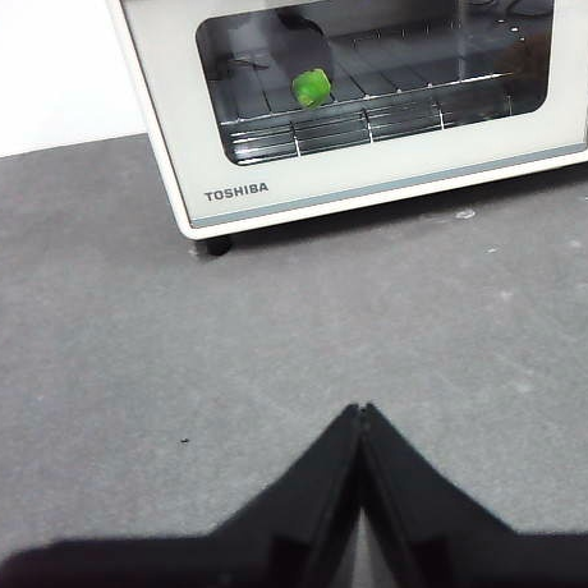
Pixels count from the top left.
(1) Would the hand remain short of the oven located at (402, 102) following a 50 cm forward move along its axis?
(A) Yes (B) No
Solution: B
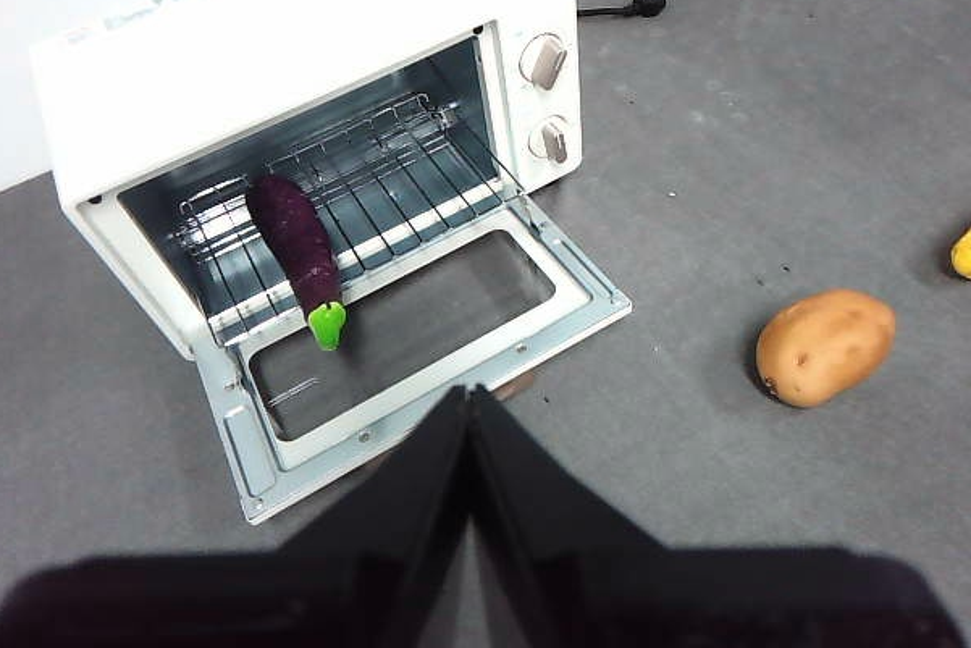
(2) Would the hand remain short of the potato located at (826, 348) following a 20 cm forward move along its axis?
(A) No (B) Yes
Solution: B
